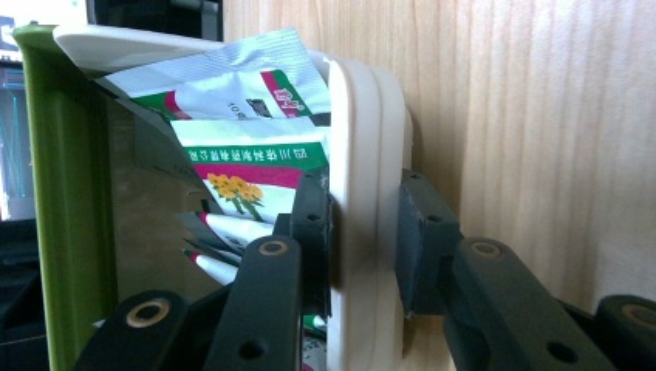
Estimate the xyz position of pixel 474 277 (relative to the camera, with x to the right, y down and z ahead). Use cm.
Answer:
(2.7, 1.7, 6.1)

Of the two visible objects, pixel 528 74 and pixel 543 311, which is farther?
pixel 528 74

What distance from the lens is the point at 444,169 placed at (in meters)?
0.13

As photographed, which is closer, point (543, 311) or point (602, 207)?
point (543, 311)

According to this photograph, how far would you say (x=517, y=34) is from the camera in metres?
0.10

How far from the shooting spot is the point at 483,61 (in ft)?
0.38

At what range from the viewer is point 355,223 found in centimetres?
8.6

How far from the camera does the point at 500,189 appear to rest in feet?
0.37

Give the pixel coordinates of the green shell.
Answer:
[53, 192]

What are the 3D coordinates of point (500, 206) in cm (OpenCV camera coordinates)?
(5.8, 0.7, 11.3)

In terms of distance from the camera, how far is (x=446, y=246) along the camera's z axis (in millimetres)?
73

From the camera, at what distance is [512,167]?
0.11 meters

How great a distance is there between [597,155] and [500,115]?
0.03m

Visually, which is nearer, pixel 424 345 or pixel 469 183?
pixel 469 183

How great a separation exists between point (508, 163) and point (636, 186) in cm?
3.3

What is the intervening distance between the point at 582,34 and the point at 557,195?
4.4 cm

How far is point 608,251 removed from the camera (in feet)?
0.29
